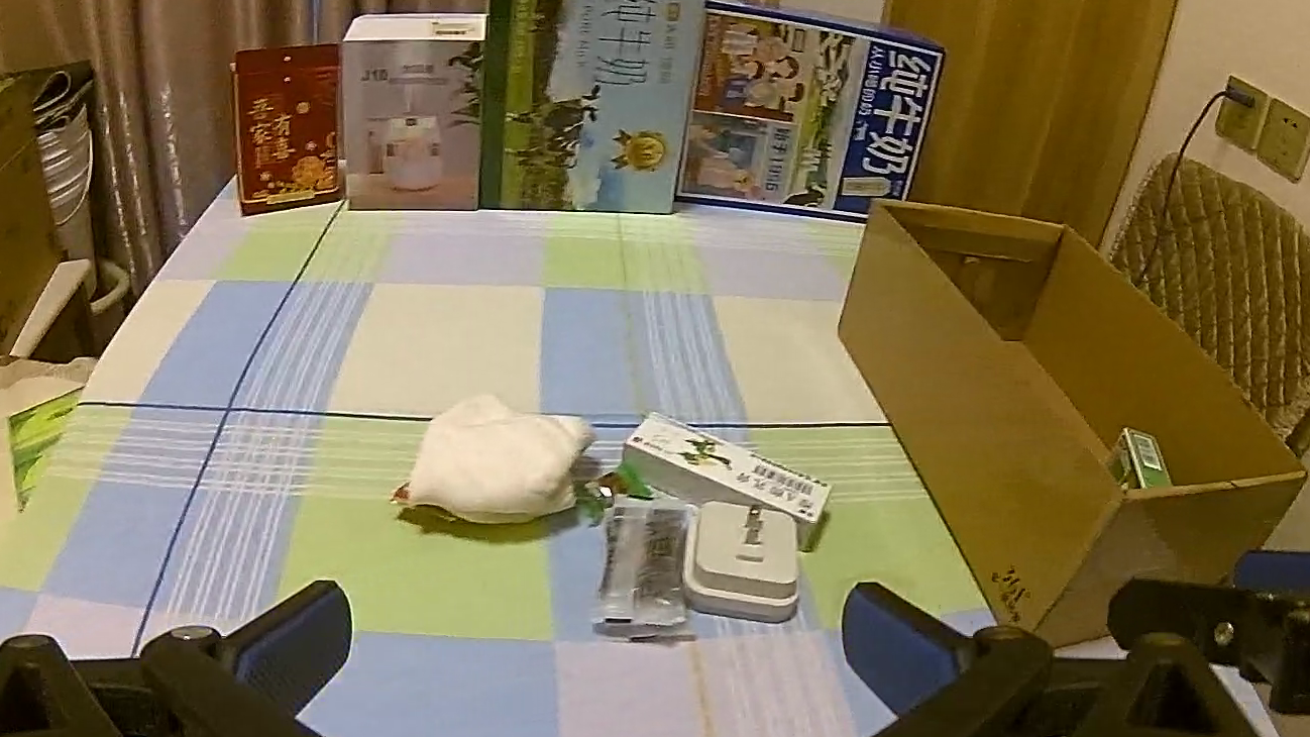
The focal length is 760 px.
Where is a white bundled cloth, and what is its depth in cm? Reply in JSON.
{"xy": [492, 463], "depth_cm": 40.7}
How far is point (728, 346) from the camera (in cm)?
59.7
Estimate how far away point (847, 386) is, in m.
0.573
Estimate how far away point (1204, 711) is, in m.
0.062
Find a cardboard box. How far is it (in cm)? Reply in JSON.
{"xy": [1007, 354], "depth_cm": 38.6}
